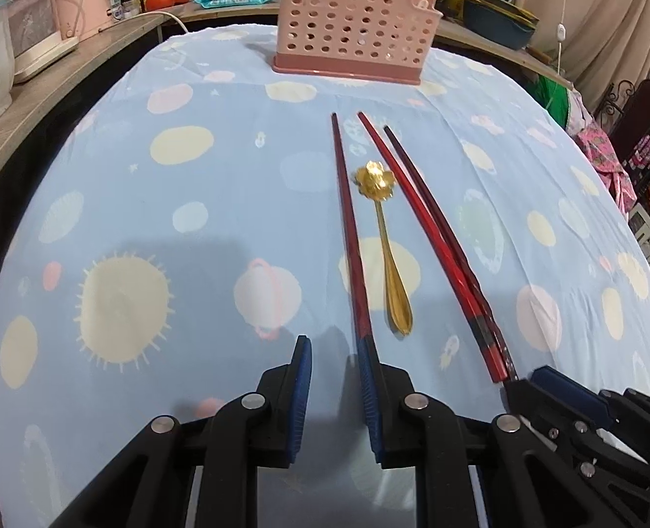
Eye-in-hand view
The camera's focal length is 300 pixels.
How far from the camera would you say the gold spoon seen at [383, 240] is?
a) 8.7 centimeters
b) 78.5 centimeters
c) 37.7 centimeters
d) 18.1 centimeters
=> d)
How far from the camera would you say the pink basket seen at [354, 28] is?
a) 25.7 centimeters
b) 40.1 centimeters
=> a)
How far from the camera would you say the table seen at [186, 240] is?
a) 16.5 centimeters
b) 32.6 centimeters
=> a)
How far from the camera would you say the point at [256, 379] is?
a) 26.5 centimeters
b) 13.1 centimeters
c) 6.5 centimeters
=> b)
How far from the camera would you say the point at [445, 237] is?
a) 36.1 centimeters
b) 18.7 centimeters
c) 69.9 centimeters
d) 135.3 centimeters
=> b)
